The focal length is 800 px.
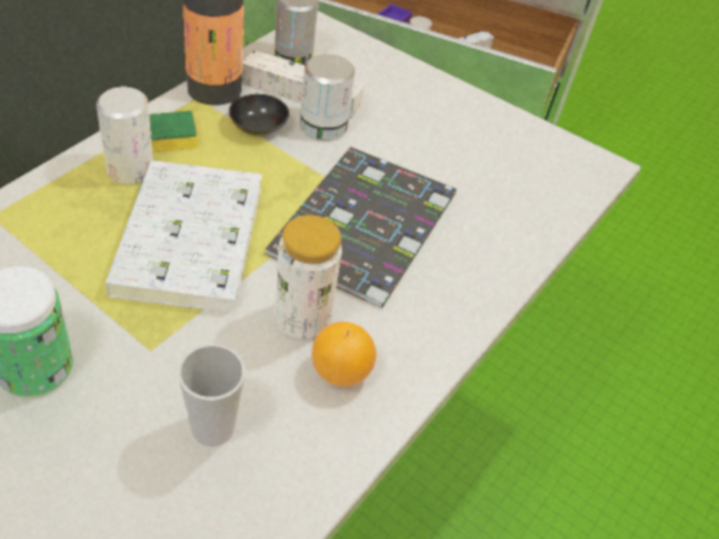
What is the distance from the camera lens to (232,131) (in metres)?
1.19

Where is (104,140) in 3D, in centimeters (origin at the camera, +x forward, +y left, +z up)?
(103.5, 34.0, 17.3)

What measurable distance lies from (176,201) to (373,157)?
0.992 ft

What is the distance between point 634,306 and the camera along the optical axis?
2129mm

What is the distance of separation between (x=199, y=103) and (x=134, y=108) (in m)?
0.23

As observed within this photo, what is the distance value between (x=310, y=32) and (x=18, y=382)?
72.2cm

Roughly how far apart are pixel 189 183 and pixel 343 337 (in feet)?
1.13

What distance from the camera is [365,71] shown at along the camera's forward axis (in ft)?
4.38

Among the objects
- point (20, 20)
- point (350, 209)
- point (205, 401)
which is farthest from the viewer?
point (20, 20)

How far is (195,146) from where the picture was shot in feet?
3.77

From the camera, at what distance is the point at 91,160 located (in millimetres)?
1109

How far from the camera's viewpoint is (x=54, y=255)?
0.98 meters

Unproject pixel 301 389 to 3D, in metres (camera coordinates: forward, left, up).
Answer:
(0.899, 0.065, -0.135)

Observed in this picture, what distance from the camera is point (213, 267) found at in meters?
0.97

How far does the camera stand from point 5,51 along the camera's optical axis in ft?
4.39

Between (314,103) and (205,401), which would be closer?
(205,401)

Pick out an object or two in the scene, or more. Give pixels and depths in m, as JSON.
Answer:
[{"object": "cup", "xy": [211, 381], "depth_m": 0.830}, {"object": "jar", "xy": [23, 330], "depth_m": 0.765}, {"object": "book", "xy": [375, 221], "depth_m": 1.079}, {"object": "can", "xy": [326, 97], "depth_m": 1.135}]

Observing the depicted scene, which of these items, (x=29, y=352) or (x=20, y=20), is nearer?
(x=29, y=352)
